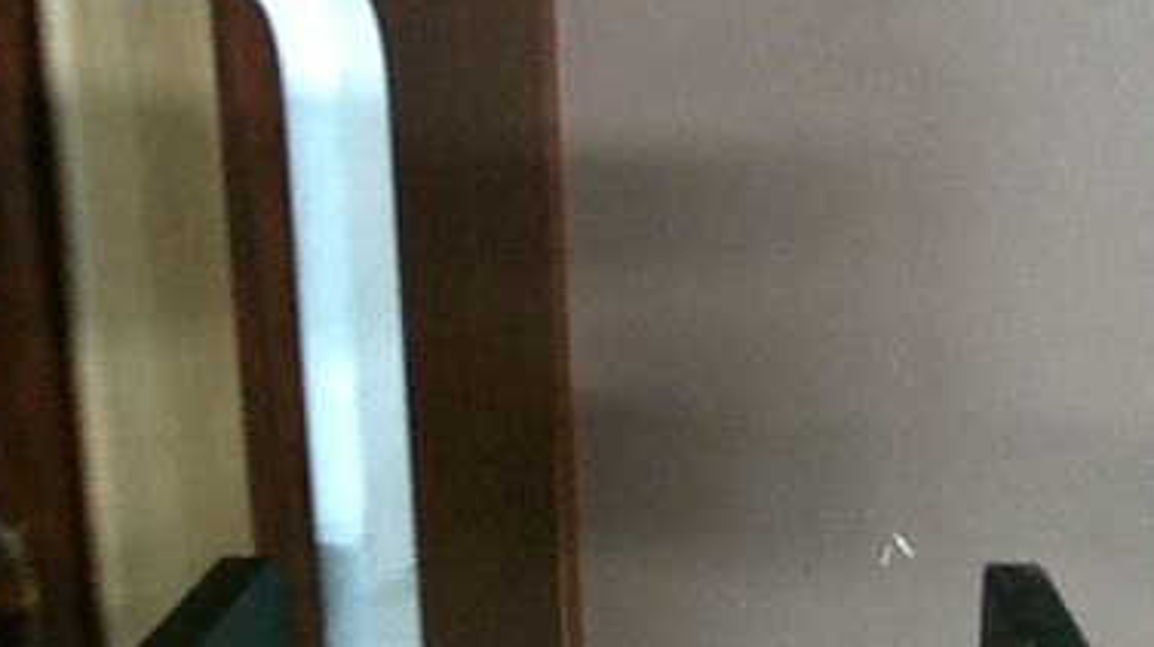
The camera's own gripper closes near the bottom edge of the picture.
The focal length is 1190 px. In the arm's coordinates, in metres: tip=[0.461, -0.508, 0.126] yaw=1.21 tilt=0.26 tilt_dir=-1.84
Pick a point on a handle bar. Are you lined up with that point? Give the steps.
Handle bar: at (357, 443)
Going straight down, the gripper lands at: (807, 368)
Error right in the picture ≈ -0.028 m
Error up in the picture ≈ 0.031 m (measured in the arm's xy plane; from this camera angle, the point appears below the landing spot)
Picture right, in the arm's axes = (cos(yaw), sin(yaw)) = (cos(1.21), sin(1.21)) = (0.353, 0.936)
Picture up, in the arm's axes = (-sin(yaw), cos(yaw)) = (-0.936, 0.353)
Move = error right × picture right + error up × picture up = -0.028 × (0.353, 0.936) + 0.031 × (-0.936, 0.353) = (-0.039, -0.015) m
Target = tip + move = (0.461, -0.508) + (-0.039, -0.015) = (0.422, -0.523) m
Length of the move = √((-0.039)² + (-0.015)²) = 0.042 m
Lined up (within 0.02 m)? 0.042 ≥ 0.02, so no
